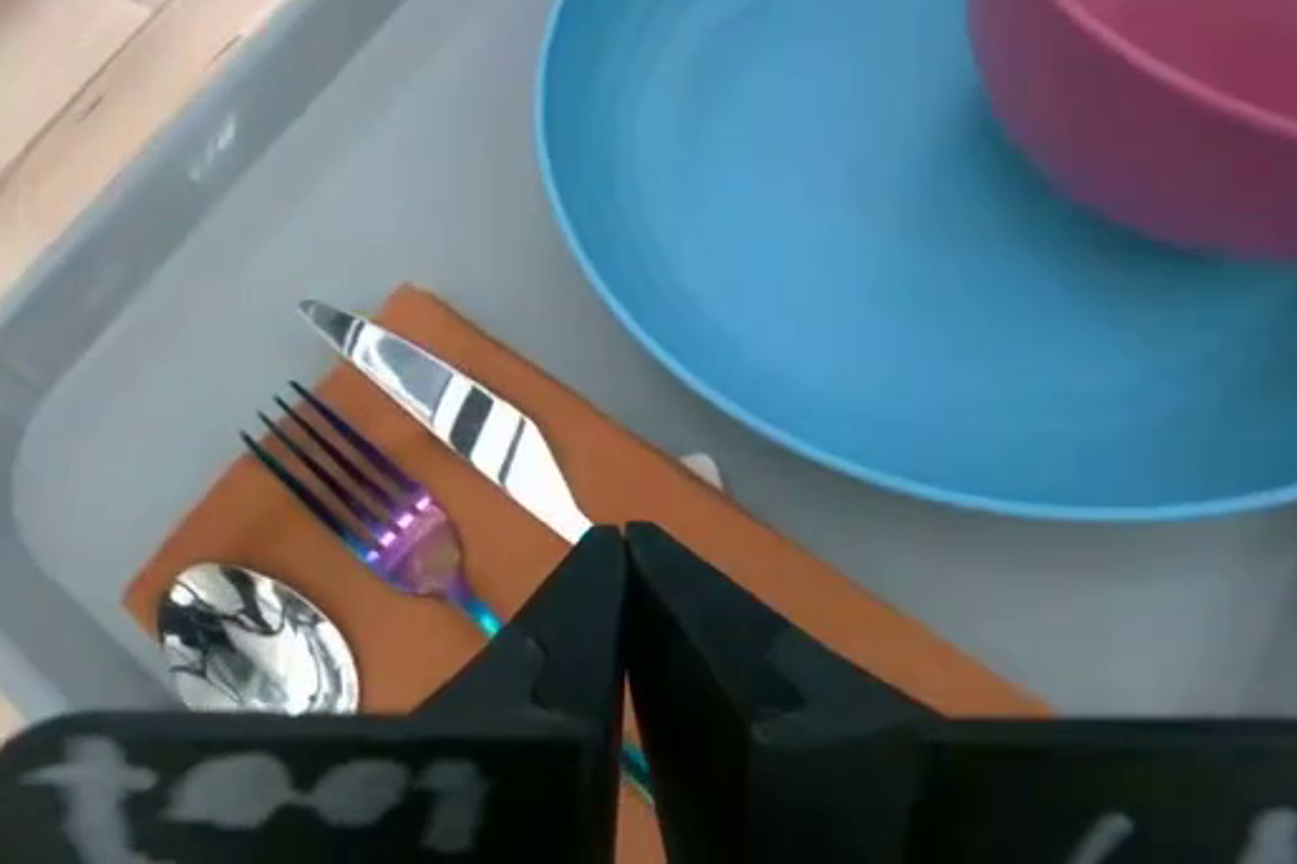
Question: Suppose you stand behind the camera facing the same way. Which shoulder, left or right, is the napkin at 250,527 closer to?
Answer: Left.

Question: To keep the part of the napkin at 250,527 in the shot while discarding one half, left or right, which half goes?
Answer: Right.

